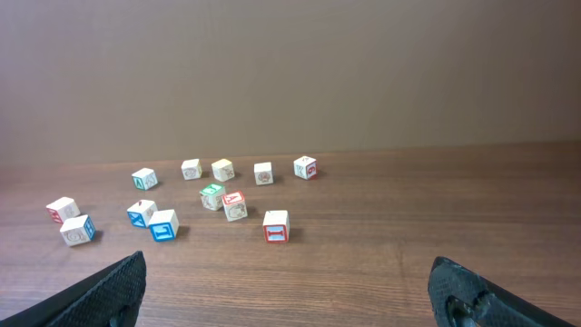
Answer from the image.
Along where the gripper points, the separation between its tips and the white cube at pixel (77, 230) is 26 cm.
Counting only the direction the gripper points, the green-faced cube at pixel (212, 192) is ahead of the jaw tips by 33 cm.
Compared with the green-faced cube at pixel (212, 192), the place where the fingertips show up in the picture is lower.
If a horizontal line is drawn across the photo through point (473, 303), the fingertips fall above it.
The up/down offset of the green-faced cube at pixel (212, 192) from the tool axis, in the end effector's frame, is 16 cm down.
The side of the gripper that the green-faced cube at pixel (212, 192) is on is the left.
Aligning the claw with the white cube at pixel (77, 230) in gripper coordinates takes 30 cm to the left and 19 cm down.
